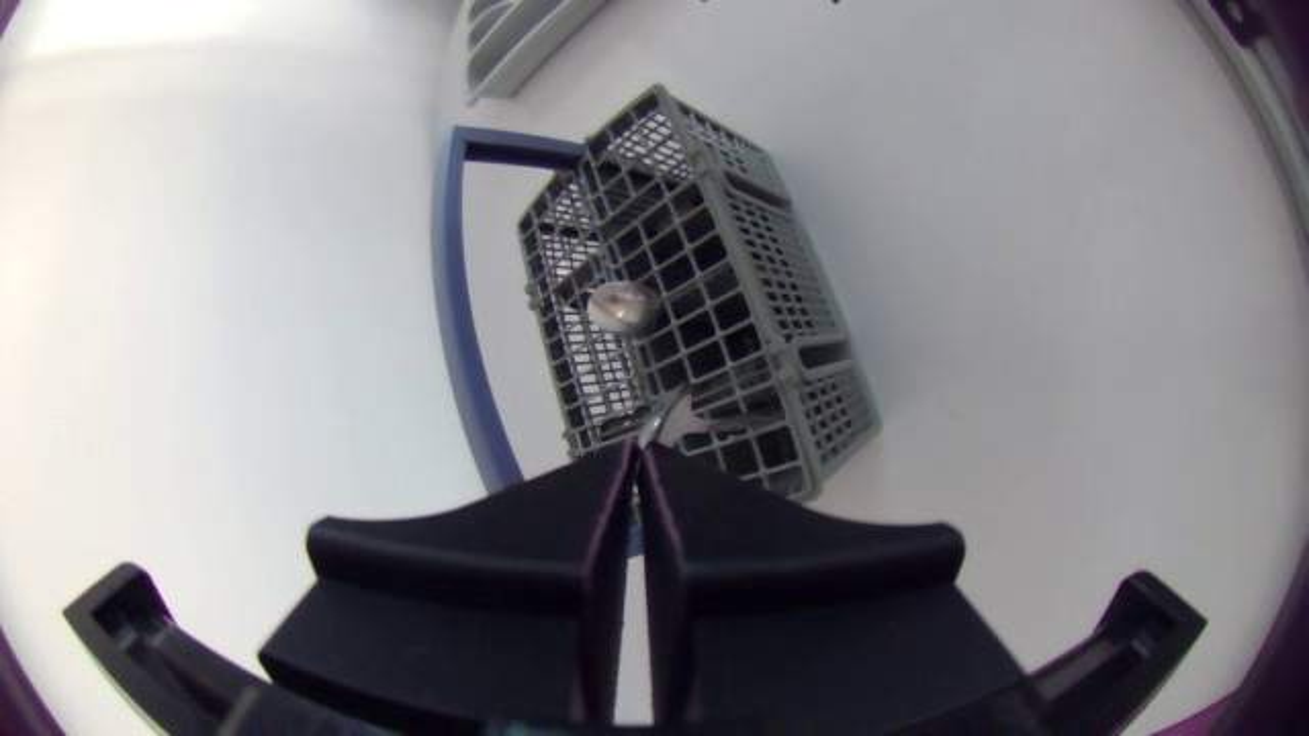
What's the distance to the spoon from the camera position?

About 8.4 in

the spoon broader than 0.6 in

Yes

